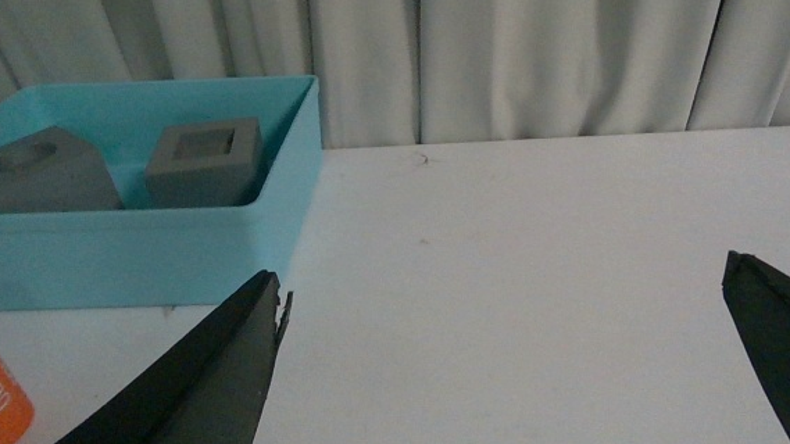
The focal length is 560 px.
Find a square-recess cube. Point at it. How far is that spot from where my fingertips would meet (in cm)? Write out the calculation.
Where the fingertips would meet: at (478, 275), depth ≈ 10.0 cm
Square-recess cube: at (204, 164), depth ≈ 48.1 cm
Ahead = object depth - fingertip depth = 48.1 - 10.0 = 38.1 cm
Right of the fingertips ≈ -20.9 cm
Down from the fingertips ≈ -1.1 cm
Distance = sqrt(ahead^2 + right^2 + down^2) = sqrt(38.1^2 + (-20.9)^2 + (-1.1)^2) = 43.5 cm
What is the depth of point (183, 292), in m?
0.450
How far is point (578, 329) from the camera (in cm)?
43.2
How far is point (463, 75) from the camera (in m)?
0.616
